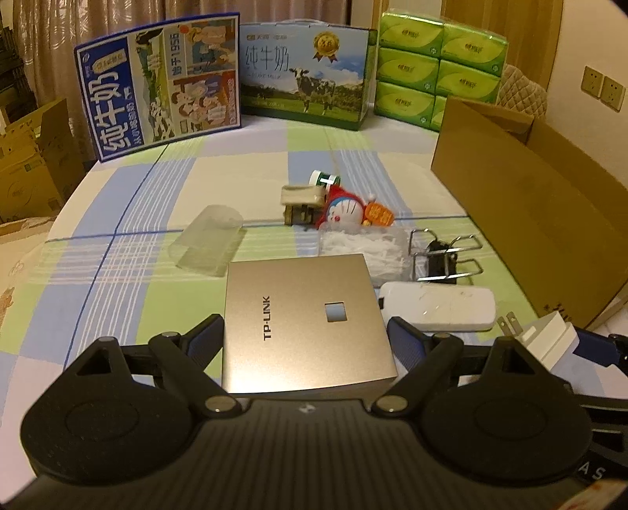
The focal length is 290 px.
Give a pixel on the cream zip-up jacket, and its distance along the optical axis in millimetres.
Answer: I don't see any cream zip-up jacket in this image.
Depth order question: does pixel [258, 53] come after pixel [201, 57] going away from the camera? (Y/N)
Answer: Y
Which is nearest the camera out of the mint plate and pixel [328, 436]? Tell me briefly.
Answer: I'd need a view that shows the mint plate, and this one doesn't.
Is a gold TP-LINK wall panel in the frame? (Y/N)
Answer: Y
